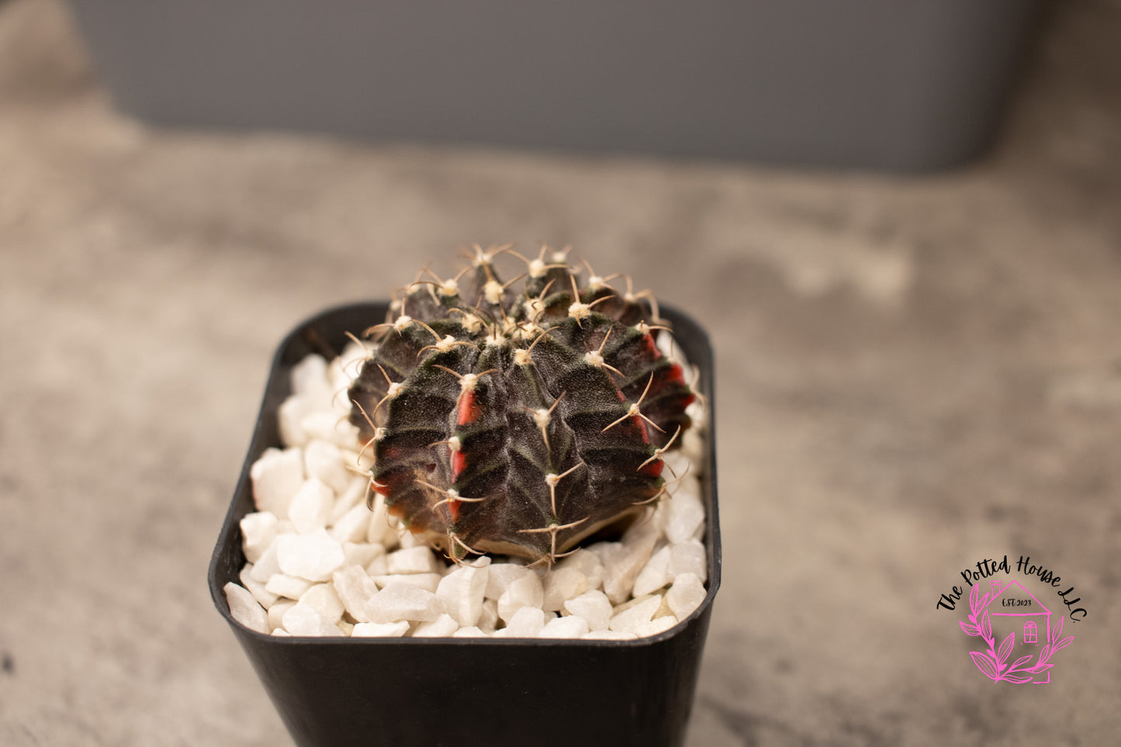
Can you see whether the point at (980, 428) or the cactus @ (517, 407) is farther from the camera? It's the point at (980, 428).
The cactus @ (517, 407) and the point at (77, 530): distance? Straight line: 13.3 centimetres.
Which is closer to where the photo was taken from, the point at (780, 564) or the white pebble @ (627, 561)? That's the white pebble @ (627, 561).
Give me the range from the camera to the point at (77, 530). Roughly 30.2 centimetres.
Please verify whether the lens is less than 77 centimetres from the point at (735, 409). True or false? True
